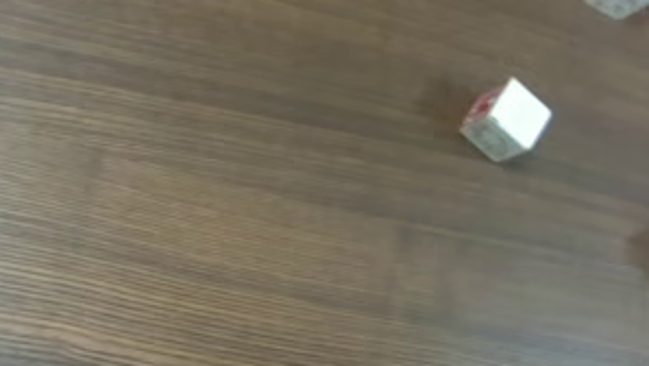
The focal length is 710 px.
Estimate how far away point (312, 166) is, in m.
0.37
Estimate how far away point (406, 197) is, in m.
0.39
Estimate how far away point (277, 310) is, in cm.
35.6
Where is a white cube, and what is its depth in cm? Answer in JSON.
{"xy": [508, 118], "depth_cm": 37.8}
